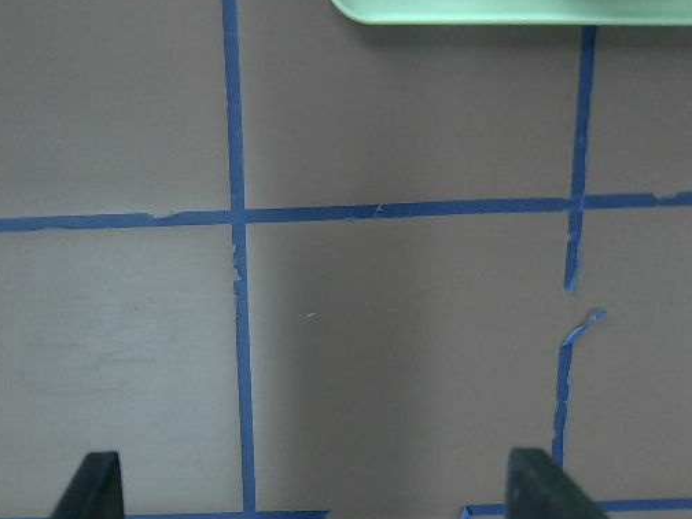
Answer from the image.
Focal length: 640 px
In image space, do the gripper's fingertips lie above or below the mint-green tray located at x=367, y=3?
Below
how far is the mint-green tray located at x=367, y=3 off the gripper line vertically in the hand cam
7.2 in up
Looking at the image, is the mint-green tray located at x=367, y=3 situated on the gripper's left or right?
Right
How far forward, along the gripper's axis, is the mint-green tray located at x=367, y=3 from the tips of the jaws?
12.2 in
